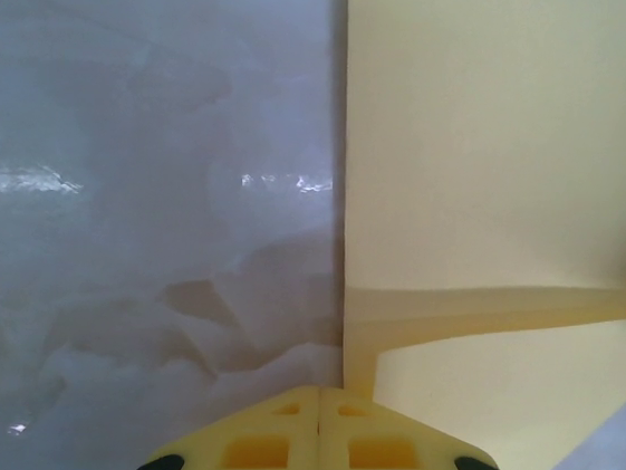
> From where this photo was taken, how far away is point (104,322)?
about 7.9 cm
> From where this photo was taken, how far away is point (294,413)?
about 7.8 cm
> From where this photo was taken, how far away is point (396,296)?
about 9.7 cm
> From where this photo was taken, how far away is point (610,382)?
about 12.5 cm
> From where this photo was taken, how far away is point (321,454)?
about 6.4 cm
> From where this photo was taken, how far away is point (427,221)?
about 9.6 cm
